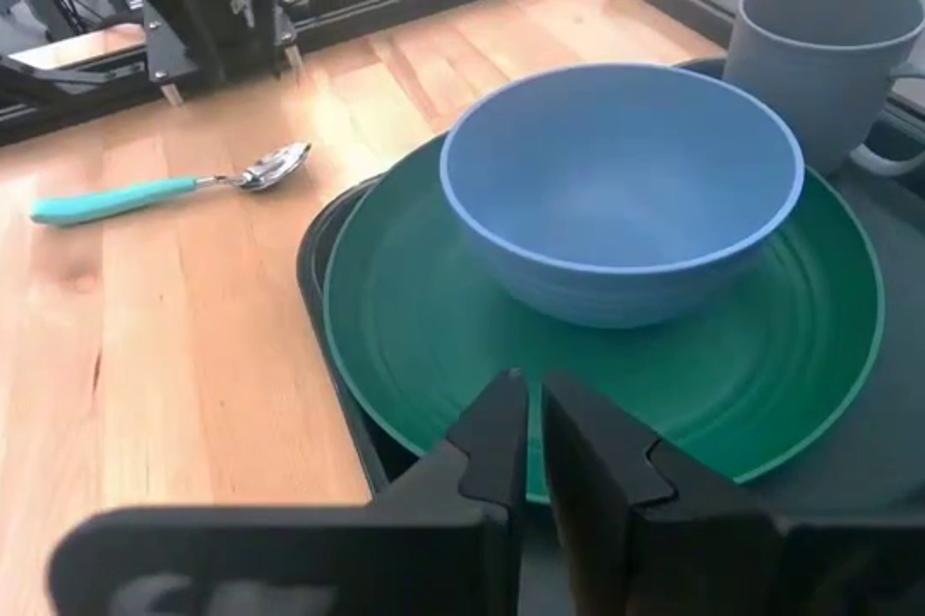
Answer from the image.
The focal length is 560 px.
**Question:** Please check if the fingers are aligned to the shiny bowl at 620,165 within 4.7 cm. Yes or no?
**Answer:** no

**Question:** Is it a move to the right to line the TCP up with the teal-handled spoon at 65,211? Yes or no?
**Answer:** no

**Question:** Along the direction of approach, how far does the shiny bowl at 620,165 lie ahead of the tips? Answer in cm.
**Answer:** 20.9 cm from the fingertips.

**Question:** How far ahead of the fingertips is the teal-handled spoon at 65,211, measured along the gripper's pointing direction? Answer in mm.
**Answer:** Estimated 278 mm.

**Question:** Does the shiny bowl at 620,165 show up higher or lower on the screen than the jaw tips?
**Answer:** The shiny bowl at 620,165 is higher in the shot.

